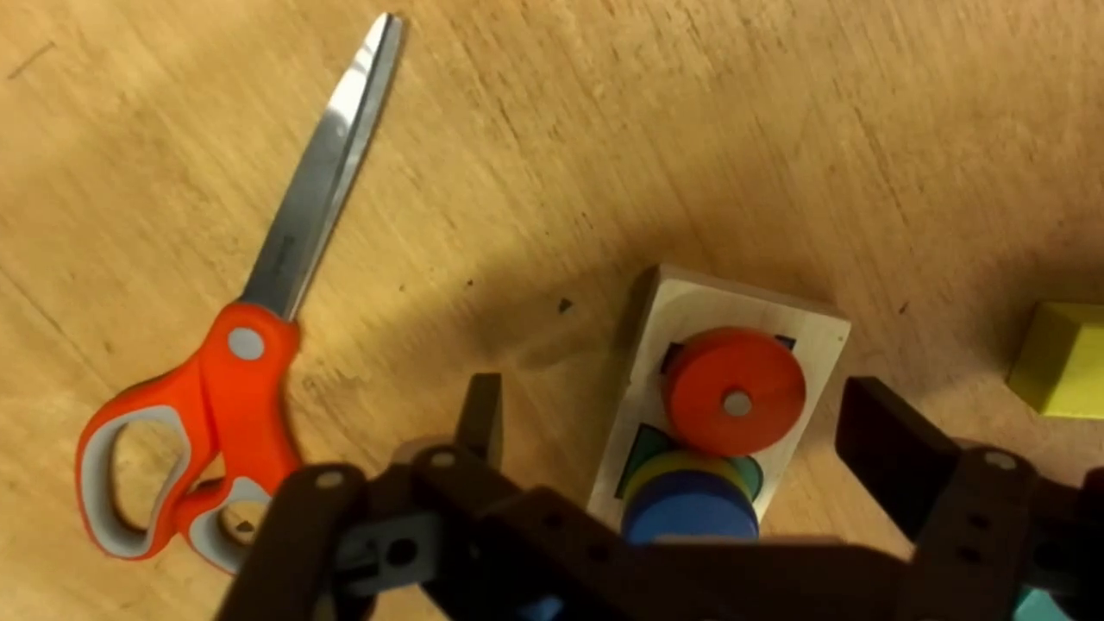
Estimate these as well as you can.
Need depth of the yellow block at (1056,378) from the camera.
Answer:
16.8cm.
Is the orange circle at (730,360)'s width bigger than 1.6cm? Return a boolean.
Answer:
True
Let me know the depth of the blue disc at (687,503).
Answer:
16.9cm.
